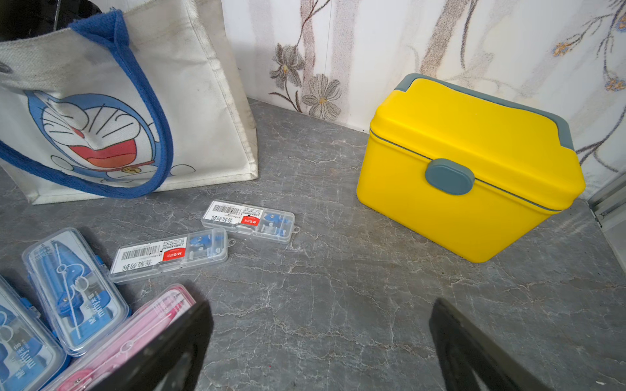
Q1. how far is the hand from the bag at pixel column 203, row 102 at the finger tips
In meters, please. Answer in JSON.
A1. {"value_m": 0.274}

